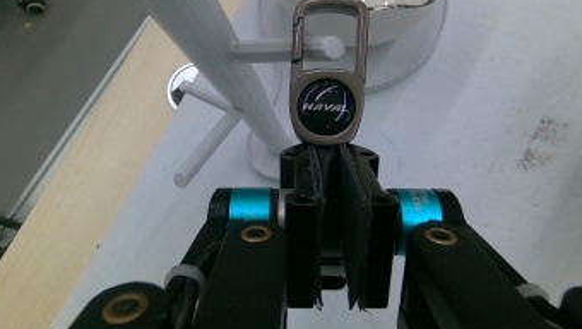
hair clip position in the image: hair clip not found
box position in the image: no box visible
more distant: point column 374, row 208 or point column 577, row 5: point column 577, row 5
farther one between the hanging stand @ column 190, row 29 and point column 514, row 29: point column 514, row 29
